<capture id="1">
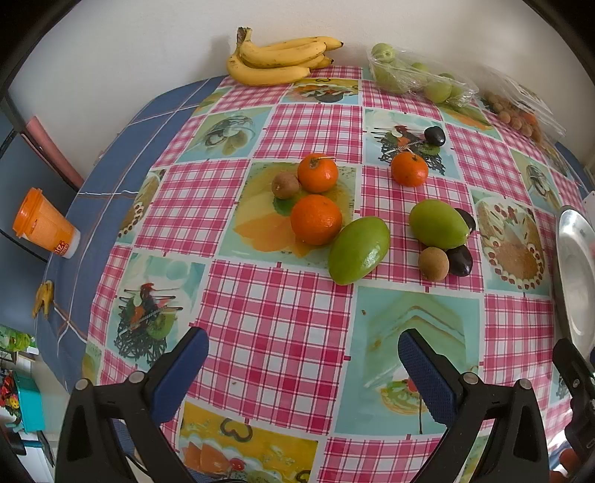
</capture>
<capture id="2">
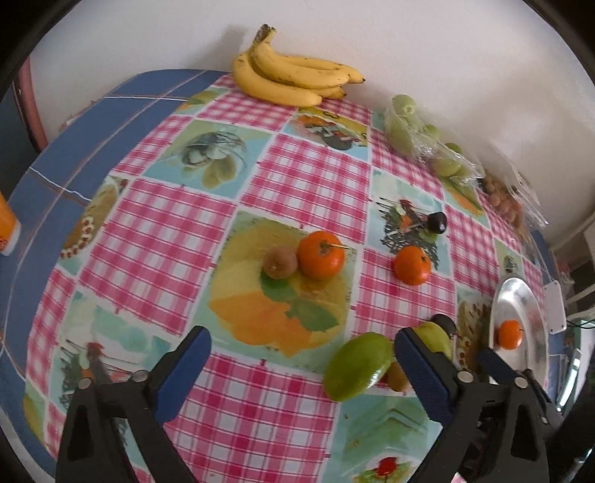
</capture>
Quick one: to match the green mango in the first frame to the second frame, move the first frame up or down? Down.
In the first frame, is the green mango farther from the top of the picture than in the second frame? No.
